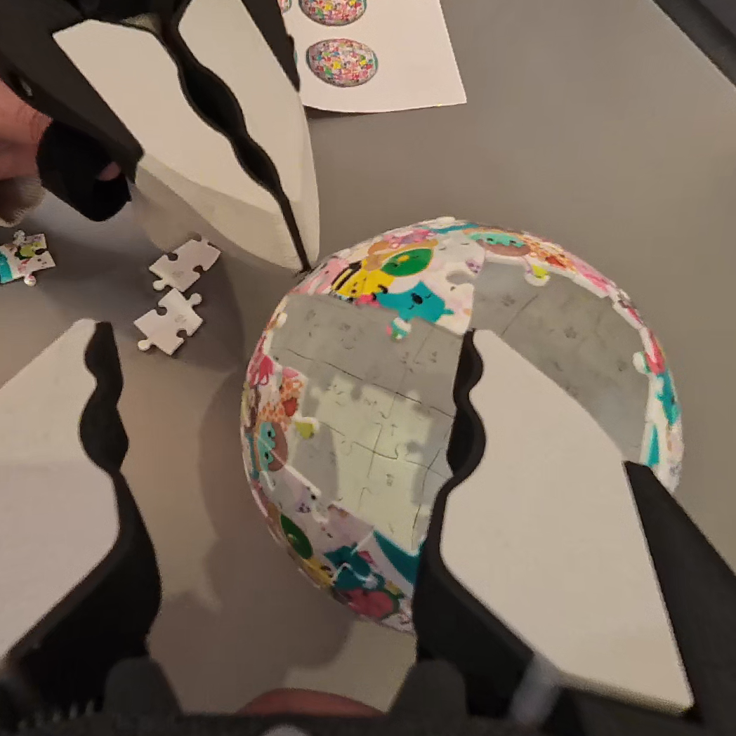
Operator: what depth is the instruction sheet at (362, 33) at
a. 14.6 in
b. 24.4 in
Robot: a
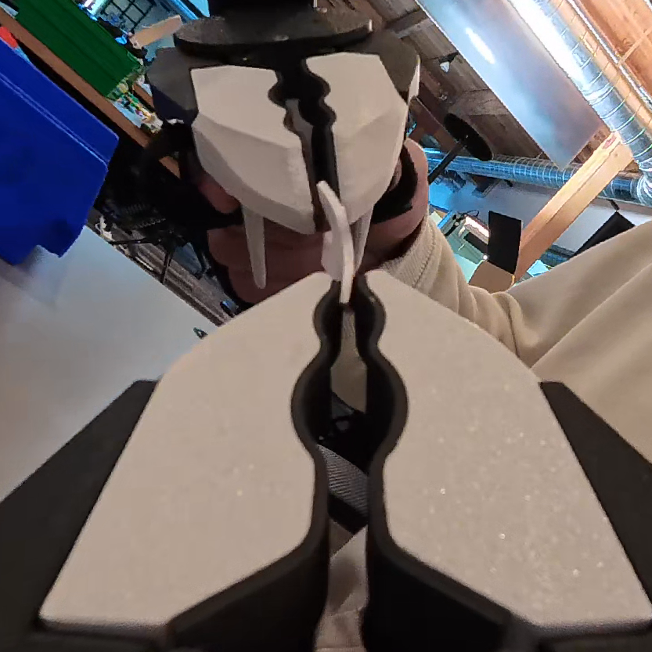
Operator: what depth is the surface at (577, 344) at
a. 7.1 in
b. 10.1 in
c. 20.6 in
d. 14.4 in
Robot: d
